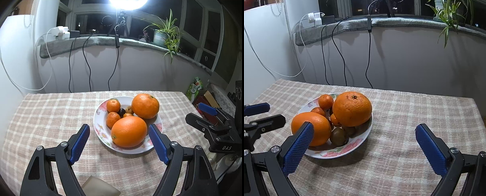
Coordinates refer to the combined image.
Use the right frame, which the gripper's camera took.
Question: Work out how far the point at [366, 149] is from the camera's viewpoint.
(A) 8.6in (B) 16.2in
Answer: (A)

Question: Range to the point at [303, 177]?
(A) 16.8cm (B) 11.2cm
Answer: (A)

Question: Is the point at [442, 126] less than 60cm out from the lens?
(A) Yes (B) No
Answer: (A)

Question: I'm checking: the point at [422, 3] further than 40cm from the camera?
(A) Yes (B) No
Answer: (A)

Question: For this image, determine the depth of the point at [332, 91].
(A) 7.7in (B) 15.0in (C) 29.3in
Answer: (B)

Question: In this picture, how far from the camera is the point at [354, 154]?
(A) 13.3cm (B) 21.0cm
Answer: (B)

